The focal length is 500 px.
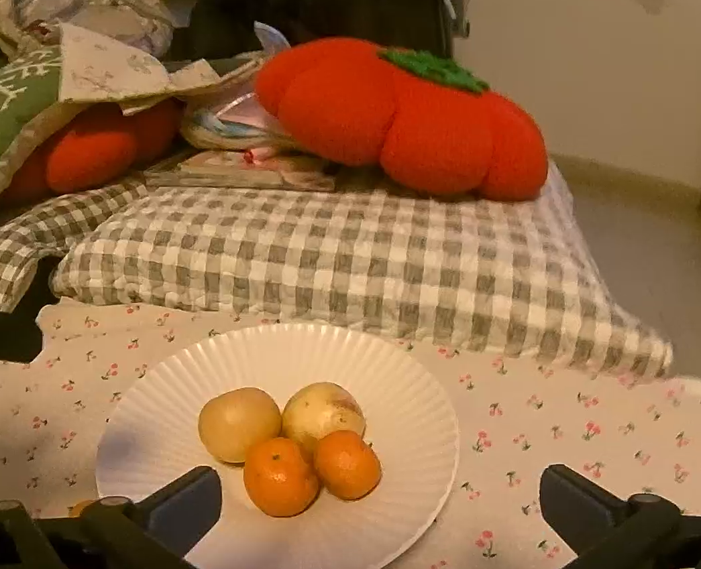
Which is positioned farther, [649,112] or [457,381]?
[649,112]

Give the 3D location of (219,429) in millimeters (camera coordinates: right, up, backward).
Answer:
(-75, -81, -269)

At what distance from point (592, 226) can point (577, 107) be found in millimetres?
675

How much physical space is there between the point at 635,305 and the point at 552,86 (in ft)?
3.922

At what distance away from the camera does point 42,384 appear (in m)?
0.368

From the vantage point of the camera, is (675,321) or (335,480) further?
(675,321)

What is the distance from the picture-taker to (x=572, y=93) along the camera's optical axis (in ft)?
6.330

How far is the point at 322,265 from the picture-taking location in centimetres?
42.9

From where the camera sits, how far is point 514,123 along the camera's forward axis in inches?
20.45

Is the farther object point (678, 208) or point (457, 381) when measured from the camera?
point (678, 208)

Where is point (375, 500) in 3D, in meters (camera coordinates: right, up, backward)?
(0.012, -0.114, -0.247)

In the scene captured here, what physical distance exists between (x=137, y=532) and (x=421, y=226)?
0.405 meters

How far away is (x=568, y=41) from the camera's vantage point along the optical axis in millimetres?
1829

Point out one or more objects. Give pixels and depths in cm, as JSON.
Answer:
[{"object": "red tomato cushion", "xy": [405, 114], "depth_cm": 47.8}, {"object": "white ridged paper plate", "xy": [164, 435], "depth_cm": 28.6}, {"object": "grey checked pillow", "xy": [345, 255], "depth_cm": 43.1}]

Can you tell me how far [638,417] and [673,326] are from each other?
1.012m

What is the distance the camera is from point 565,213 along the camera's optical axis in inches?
22.42

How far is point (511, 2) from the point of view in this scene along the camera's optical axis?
6.028ft

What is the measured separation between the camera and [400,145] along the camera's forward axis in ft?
1.557
